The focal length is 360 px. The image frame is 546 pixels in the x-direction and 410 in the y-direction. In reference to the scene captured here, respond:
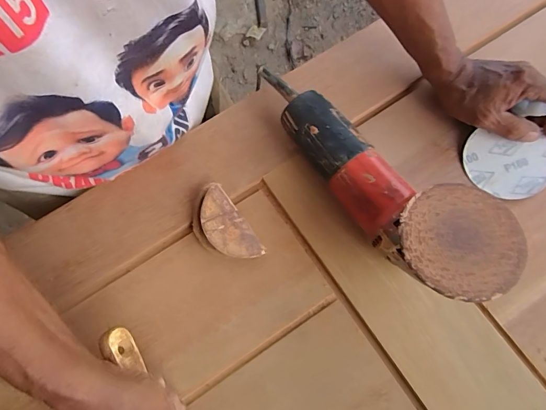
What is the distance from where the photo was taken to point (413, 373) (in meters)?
0.359

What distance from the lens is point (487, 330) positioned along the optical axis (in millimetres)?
371

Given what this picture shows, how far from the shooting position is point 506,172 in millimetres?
424

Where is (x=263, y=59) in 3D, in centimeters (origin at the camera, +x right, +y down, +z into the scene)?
(-4.0, -59.5, 148.4)

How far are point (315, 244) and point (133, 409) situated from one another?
232mm

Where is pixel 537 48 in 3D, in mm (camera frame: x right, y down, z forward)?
(363, -215, 496)

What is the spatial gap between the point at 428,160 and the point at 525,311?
19.0 cm

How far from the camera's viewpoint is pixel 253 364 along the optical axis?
38.0 cm

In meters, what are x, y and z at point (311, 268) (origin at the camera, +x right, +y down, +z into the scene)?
(0.043, 0.071, 0.405)

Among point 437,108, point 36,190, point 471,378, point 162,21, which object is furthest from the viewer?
point 437,108

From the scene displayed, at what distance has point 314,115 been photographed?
1.284 ft

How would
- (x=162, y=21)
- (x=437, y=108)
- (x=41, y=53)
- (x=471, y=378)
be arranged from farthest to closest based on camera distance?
(x=437, y=108) → (x=471, y=378) → (x=162, y=21) → (x=41, y=53)

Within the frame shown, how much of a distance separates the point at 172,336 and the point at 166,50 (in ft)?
0.924

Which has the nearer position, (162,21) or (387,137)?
(162,21)

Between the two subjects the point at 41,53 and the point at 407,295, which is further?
the point at 407,295

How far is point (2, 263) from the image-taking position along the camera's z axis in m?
0.278

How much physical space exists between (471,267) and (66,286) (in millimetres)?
408

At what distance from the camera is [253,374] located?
1.238ft

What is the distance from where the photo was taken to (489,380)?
353mm

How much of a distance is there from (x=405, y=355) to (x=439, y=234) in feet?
0.487

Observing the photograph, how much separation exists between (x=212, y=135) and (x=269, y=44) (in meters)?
1.178

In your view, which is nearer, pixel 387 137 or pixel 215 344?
pixel 215 344

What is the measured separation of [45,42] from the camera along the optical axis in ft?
0.666
